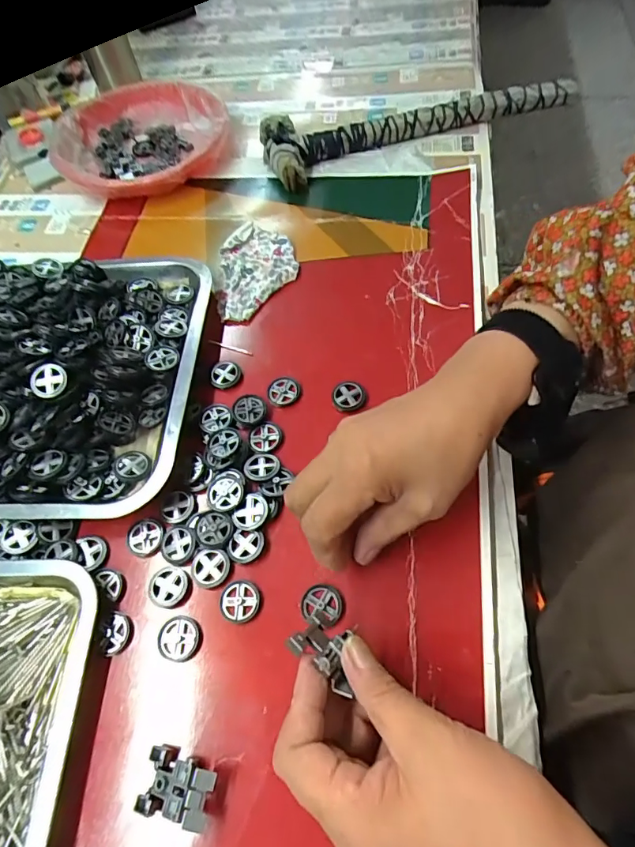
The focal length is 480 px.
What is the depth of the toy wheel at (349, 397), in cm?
38.8
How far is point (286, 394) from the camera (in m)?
0.40
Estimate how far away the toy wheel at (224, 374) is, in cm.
41.2
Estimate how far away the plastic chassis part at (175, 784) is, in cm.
26.9
